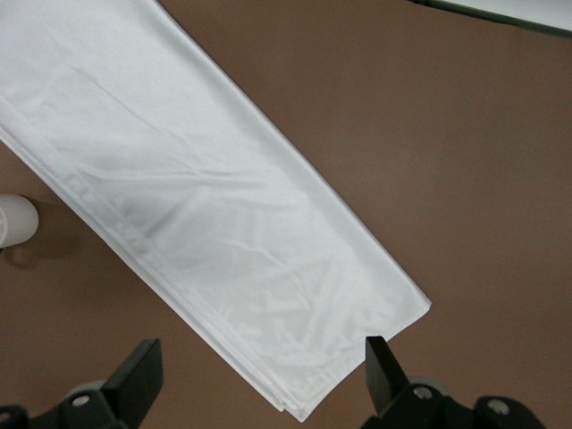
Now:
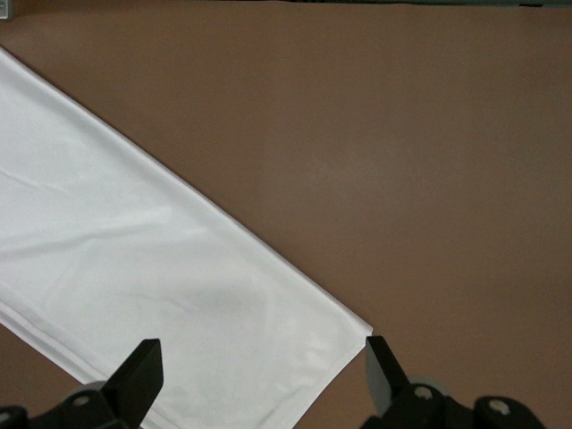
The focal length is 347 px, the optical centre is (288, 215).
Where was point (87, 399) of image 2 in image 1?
on the gripper
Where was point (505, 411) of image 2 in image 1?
on the gripper
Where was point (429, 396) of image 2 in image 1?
on the gripper
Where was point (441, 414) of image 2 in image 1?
on the gripper
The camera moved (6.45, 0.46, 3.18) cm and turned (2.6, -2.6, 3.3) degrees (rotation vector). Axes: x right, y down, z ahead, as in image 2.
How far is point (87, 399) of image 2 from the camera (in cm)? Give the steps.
In image 1: it moves with the camera, so can't triangulate
Depth by eye ≈ 10.3 cm
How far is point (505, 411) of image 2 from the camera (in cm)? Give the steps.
In image 1: it moves with the camera, so can't triangulate
Depth by eye ≈ 9.3 cm
